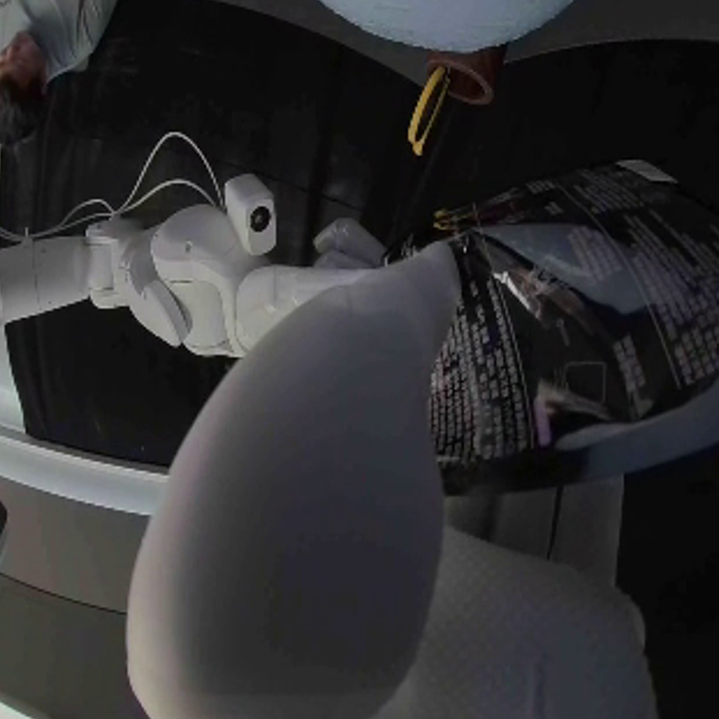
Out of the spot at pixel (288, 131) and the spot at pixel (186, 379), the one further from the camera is the spot at pixel (186, 379).
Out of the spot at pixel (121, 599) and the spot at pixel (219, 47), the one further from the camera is the spot at pixel (121, 599).
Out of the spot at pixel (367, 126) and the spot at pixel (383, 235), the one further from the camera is the spot at pixel (383, 235).
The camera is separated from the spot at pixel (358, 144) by 1.047 metres.
